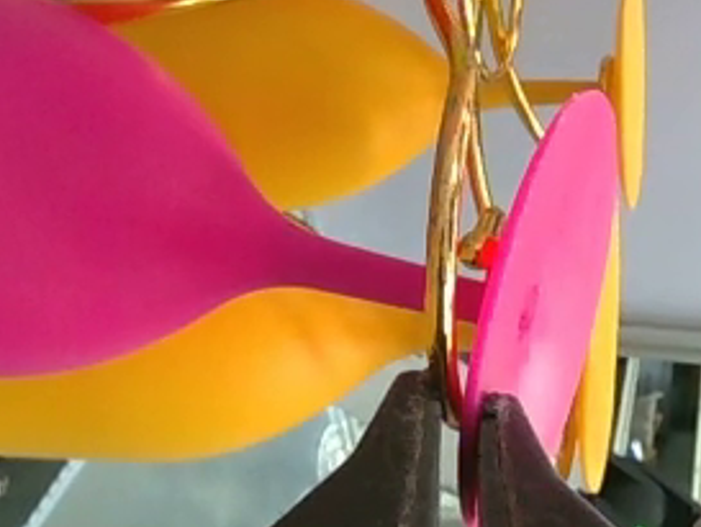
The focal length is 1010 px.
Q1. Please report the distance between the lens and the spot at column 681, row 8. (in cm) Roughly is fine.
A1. 72 cm.

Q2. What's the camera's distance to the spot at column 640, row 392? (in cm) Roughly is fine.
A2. 438 cm.

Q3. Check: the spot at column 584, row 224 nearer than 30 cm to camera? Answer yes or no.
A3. Yes.

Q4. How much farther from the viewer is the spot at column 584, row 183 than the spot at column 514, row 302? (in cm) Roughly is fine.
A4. 3 cm.

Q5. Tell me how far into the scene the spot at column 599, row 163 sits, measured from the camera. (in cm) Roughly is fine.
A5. 18 cm.

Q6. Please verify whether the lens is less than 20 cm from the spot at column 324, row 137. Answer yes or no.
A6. No.

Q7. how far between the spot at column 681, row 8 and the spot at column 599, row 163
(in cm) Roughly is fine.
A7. 60 cm.

